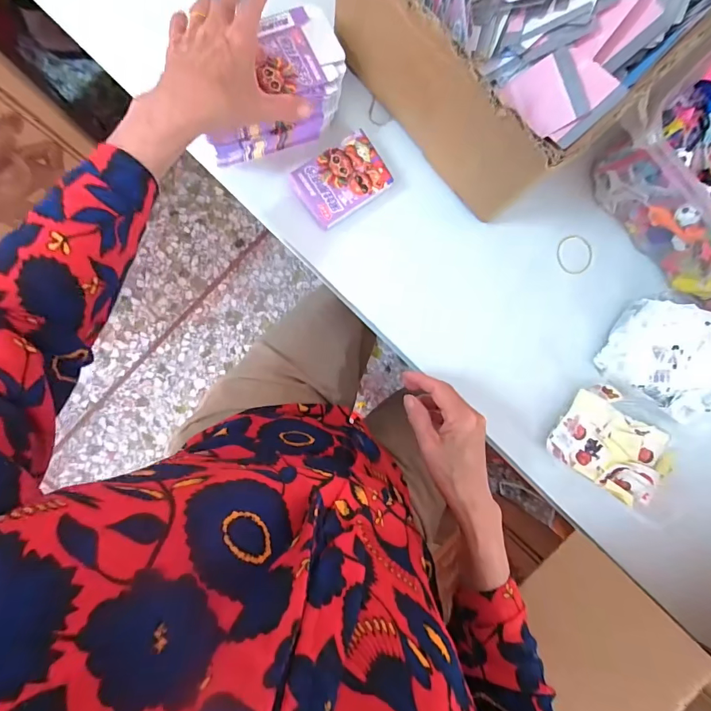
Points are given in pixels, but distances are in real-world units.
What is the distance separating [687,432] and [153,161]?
0.63 m

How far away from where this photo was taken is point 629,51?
37.9 cm

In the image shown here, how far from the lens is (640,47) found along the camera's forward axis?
0.38m

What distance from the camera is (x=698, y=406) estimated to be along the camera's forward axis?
49.0cm

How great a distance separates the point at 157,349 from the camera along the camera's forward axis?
1.06 meters

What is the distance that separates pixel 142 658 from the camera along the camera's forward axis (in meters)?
0.17

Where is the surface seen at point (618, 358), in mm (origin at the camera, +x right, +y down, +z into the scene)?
(296, 3, 469)

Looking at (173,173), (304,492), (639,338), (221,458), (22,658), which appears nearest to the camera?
(22,658)

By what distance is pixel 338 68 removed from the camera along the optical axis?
40.2 centimetres

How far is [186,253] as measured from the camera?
1.06 meters

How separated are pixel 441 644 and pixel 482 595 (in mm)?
116

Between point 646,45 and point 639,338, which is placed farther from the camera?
point 639,338

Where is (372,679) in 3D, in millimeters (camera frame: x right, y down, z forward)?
(9, 179, 231)

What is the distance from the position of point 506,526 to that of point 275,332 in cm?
54.8

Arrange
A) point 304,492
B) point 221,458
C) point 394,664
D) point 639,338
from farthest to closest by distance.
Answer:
1. point 639,338
2. point 221,458
3. point 304,492
4. point 394,664

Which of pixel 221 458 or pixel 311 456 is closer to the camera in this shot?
pixel 221 458

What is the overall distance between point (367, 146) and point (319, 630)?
0.43 m

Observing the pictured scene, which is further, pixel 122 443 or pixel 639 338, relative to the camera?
pixel 122 443

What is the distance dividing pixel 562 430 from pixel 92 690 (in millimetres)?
465

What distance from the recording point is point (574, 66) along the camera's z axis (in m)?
0.36

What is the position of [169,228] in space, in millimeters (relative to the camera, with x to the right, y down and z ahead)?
(-469, -320, 1050)

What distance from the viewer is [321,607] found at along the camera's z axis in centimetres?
24.7

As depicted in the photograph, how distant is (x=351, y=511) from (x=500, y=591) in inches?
6.04
